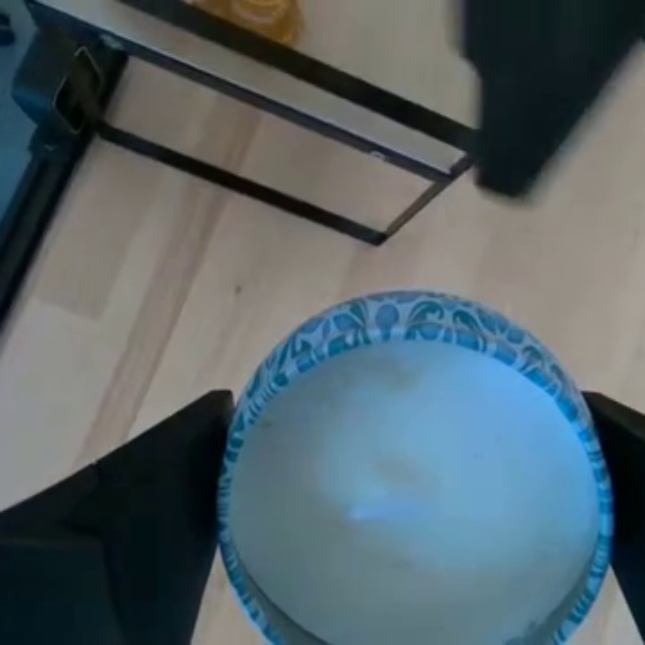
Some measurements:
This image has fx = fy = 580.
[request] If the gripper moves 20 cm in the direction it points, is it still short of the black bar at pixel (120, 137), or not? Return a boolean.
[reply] True
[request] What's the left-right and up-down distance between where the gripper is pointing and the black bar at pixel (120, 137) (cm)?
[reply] 16.8 cm to the left, then 3.5 cm up
